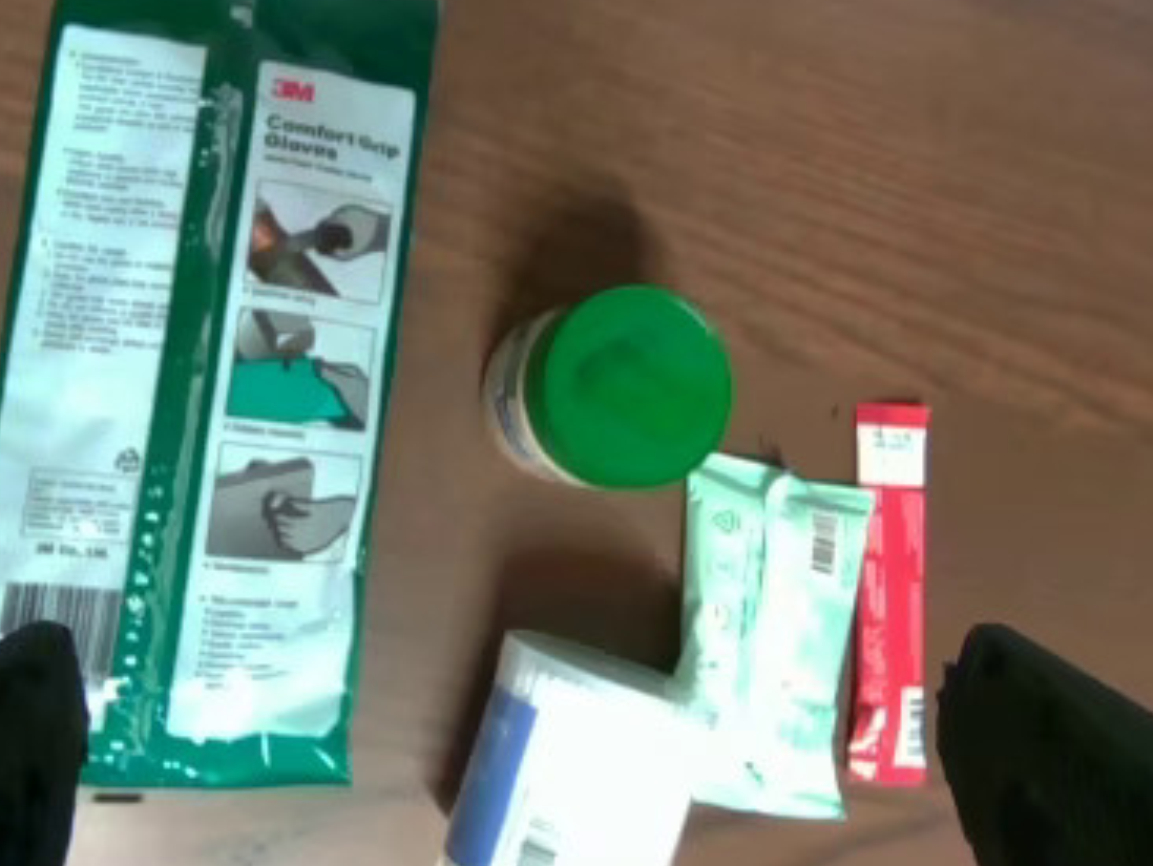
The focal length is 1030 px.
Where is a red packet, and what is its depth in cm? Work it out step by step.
Location: (886, 751)
Opposite edges: (886, 782), (889, 404)
Apparent size = √((889 − 886)² + (782 − 404)²) = 378 px
Physical size ≈ 15.6 cm
Distance = focal length × physical size / apparent size = 1030 × 15.6 / 378 = 42.5 cm
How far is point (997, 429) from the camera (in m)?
0.462
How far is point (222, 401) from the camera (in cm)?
35.8
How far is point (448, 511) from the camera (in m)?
0.393
